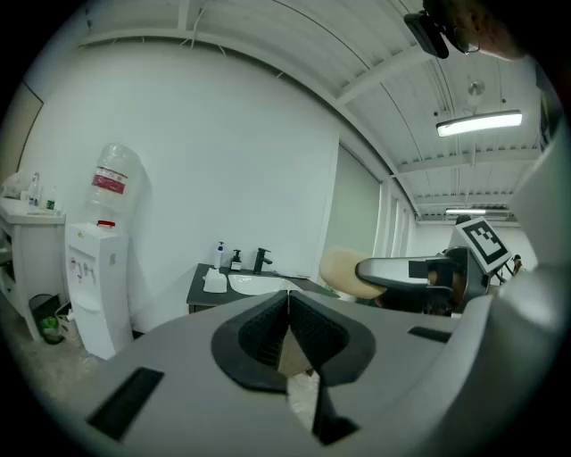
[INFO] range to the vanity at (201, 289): 47 cm
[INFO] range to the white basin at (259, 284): 84 cm
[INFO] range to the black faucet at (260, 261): 90 cm
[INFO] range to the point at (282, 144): 105 cm
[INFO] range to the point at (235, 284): 67 cm
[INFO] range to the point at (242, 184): 91 cm
